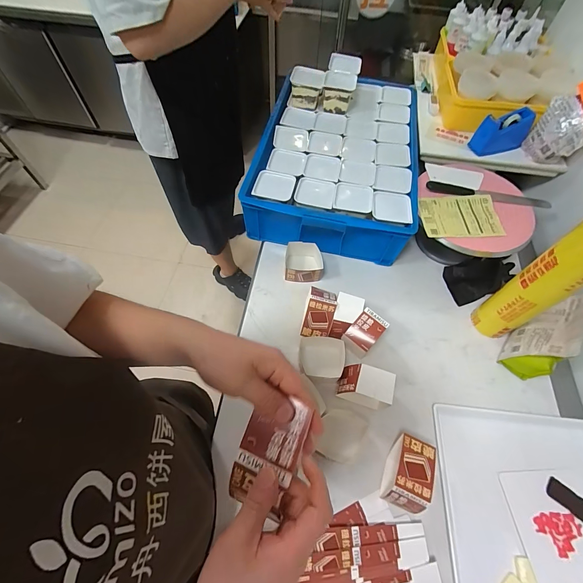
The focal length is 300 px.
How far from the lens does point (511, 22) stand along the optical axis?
2.912ft

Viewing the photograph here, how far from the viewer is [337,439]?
0.597m

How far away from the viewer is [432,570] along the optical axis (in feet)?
1.611

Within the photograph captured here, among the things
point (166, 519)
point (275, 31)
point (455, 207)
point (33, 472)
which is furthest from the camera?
point (275, 31)

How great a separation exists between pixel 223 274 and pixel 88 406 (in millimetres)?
1426

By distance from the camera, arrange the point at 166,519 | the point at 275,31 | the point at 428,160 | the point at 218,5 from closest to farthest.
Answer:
the point at 166,519 < the point at 218,5 < the point at 428,160 < the point at 275,31

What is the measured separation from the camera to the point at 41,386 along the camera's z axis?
0.221m

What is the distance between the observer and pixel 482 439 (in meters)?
0.600

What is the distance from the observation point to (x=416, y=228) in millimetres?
677

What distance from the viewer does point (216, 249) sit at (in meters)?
1.311

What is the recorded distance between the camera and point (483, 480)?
22.33 inches

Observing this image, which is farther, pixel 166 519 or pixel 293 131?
pixel 293 131

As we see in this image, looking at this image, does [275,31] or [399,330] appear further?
[275,31]

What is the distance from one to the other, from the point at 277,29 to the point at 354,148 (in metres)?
1.425

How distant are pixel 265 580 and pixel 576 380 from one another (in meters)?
0.776

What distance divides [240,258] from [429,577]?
1.616 meters

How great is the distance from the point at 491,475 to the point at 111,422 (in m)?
0.665

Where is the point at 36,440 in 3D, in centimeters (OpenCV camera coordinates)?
(-18.3, 10.7, 21.4)

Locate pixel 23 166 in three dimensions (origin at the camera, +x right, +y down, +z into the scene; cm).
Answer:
(-179.2, -83.8, 199.3)

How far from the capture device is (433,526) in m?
0.535

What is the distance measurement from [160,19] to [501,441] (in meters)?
1.042

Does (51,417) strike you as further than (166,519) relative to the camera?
No

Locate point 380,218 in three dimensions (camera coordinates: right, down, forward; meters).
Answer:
(0.205, -0.168, 0.684)
